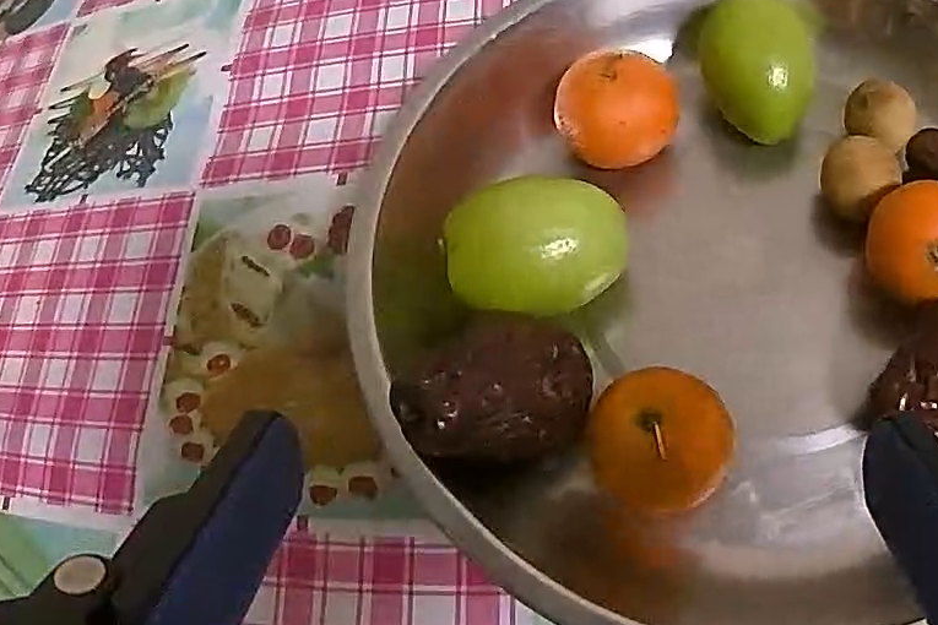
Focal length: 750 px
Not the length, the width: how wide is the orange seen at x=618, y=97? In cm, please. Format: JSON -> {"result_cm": 4}
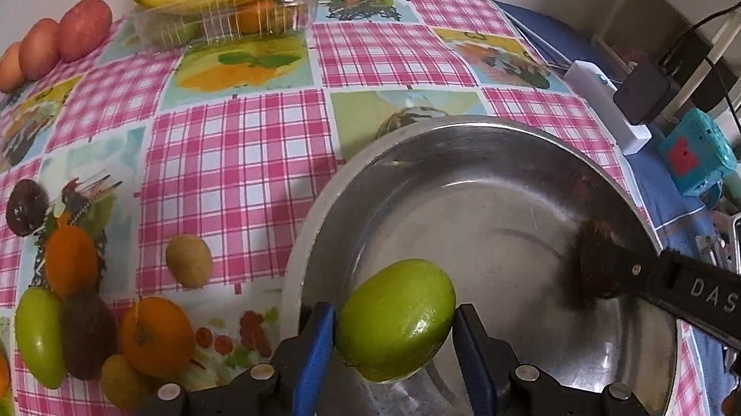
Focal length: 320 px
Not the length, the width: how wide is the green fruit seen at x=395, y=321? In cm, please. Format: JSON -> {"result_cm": 5}
